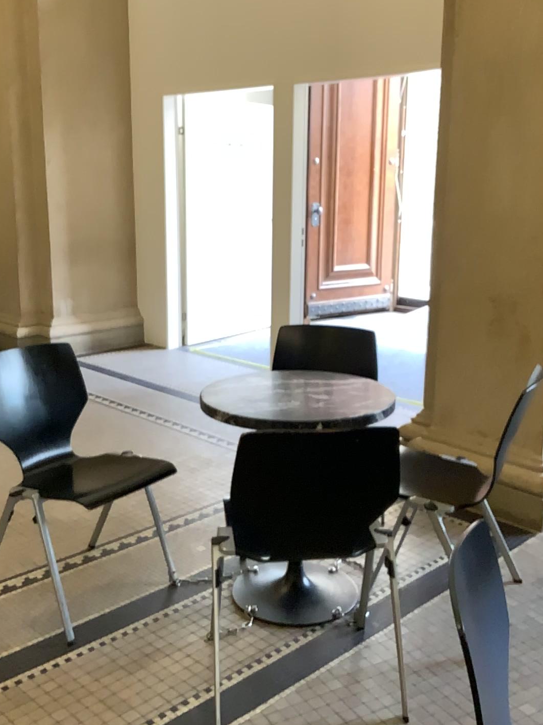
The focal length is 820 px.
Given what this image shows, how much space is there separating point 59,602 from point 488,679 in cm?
149

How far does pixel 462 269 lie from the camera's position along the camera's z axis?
3.56 meters

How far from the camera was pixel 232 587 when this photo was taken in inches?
109

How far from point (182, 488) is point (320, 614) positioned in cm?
125

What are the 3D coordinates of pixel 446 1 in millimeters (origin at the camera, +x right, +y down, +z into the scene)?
(739, -1523, 3419)

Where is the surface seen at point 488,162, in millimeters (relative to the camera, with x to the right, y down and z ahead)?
(899, -828, 3365)

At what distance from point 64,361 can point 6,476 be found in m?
1.18

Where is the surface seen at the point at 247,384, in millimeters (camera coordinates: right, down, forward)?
(-83, 76, 2863)

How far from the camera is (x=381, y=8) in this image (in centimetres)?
476

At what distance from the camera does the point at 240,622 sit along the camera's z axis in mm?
2674

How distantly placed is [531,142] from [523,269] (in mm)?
503

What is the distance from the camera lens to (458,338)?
3638 mm

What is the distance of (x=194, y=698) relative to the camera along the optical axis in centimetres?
228

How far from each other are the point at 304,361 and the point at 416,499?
2.47 ft

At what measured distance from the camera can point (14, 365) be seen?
2.77m

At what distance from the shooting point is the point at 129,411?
188 inches

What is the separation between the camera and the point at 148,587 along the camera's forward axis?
114 inches
